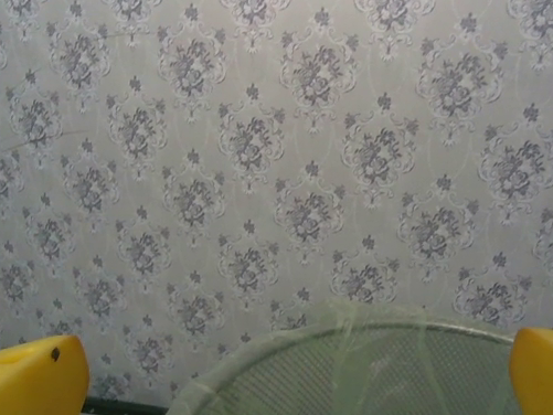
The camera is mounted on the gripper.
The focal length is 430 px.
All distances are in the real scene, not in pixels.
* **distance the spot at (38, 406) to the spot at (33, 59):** 43.7 cm
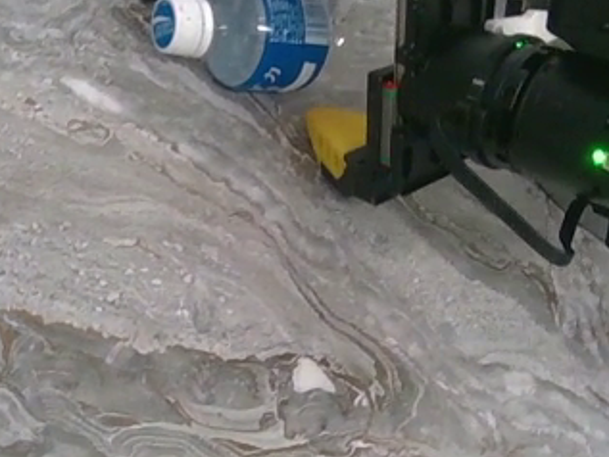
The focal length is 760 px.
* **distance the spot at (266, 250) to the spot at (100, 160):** 9.1 cm
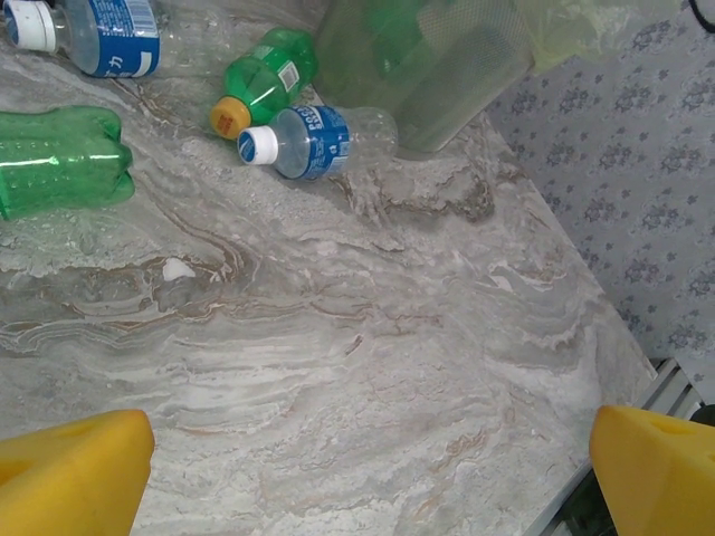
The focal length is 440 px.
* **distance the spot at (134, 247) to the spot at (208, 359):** 9.3 cm
